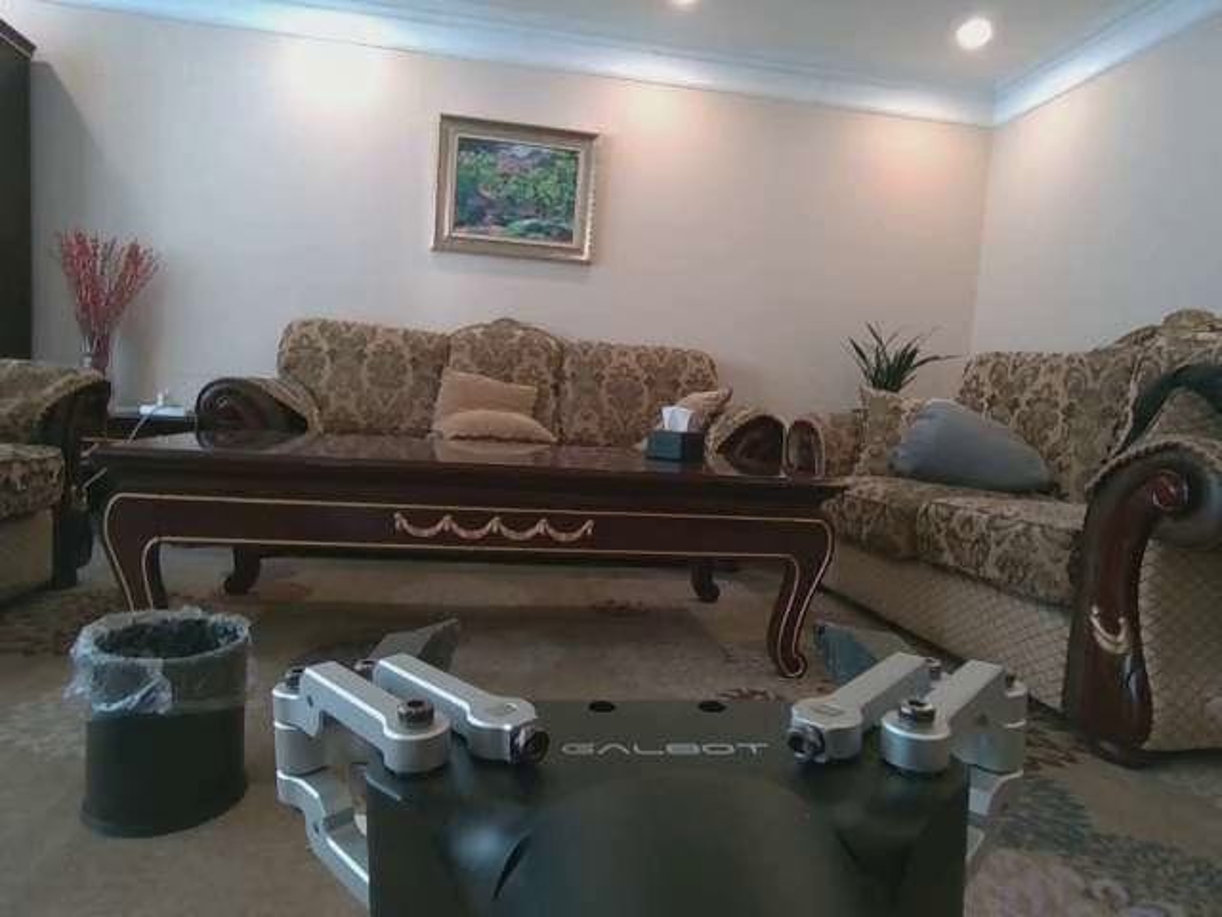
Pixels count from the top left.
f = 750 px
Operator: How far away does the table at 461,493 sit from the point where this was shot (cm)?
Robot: 170.9 cm
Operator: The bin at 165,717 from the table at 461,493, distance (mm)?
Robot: 770 mm
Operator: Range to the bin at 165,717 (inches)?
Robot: 42.1 in
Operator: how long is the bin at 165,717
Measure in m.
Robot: 0.352 m
